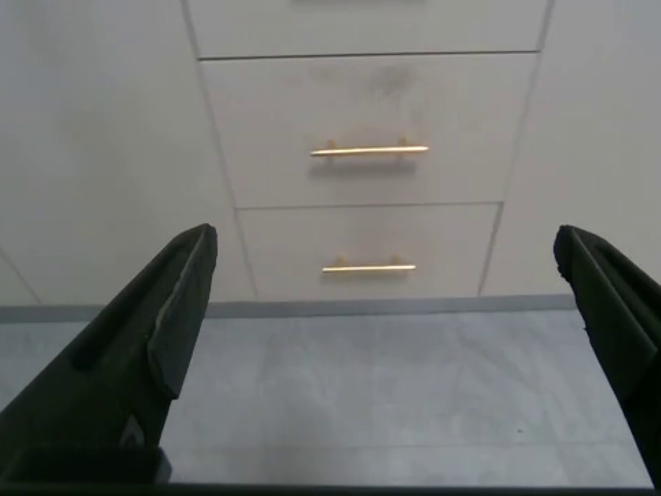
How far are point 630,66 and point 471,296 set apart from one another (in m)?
0.45

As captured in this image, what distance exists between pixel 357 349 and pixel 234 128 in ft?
1.39

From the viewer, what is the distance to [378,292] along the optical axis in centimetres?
82.5

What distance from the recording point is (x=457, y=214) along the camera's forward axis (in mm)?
685

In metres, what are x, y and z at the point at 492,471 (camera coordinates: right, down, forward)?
(0.233, 0.323, 0.630)

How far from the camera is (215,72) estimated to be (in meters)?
0.54

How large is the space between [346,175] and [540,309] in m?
0.47

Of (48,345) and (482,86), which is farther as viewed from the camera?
(48,345)

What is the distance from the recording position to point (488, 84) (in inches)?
21.34

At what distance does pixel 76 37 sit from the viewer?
0.51 metres

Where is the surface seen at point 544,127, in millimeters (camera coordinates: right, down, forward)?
(288, -162, 583)

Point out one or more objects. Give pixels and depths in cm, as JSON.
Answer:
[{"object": "drawers", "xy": [372, 104], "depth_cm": 56.1}]

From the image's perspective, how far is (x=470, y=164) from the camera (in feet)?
2.04

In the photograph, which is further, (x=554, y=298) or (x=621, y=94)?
(x=554, y=298)

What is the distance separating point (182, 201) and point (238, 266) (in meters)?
0.15

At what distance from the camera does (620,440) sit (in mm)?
639

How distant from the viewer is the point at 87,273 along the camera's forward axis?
79.0cm
